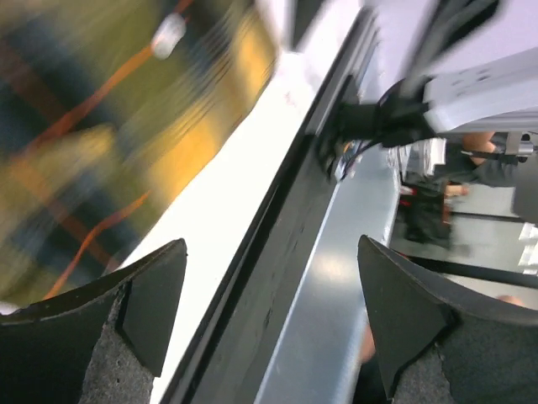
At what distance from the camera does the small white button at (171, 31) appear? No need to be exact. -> Approximately 18 centimeters.
